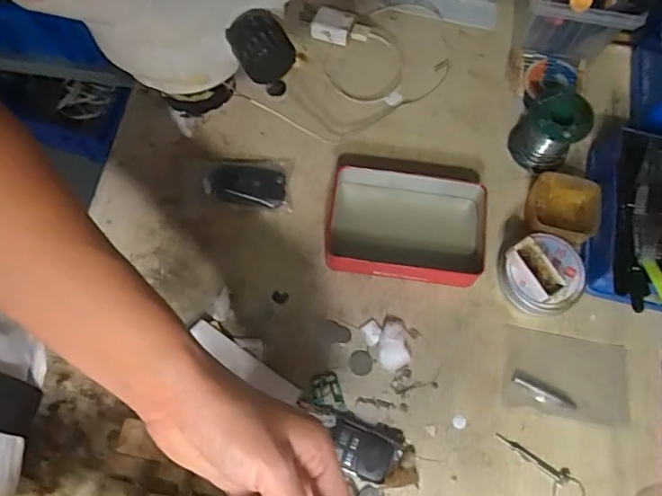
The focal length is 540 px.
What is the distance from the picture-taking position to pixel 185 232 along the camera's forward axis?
469mm

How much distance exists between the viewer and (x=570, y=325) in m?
0.451

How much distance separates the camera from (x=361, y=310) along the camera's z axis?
0.450m

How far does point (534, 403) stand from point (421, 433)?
9.2 centimetres

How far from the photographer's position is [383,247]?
0.469 m

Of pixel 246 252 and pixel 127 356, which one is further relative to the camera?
pixel 246 252

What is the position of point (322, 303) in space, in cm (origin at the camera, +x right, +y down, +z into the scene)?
(-0.7, 4.6, 45.3)

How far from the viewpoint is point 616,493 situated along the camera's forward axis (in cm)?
40.8

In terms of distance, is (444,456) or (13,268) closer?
(13,268)

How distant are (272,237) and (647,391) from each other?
328mm

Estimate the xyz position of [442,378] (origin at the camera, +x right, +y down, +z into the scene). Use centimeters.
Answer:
(8.9, 10.4, 43.3)

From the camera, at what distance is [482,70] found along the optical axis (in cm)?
53.5

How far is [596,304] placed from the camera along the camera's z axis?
1.493ft

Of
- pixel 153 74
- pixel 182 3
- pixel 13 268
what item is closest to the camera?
pixel 13 268

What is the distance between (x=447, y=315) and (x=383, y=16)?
12.33 inches

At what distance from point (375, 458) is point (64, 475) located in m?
0.230

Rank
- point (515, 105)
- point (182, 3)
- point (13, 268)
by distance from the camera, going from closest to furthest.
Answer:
point (13, 268) < point (182, 3) < point (515, 105)

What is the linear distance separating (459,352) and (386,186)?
0.156 metres

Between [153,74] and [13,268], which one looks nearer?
[13,268]

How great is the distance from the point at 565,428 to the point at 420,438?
11.2cm

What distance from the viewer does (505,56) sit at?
542 millimetres

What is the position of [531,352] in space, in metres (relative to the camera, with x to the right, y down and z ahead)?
(0.162, 0.085, 0.442)

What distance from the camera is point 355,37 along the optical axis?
528 millimetres
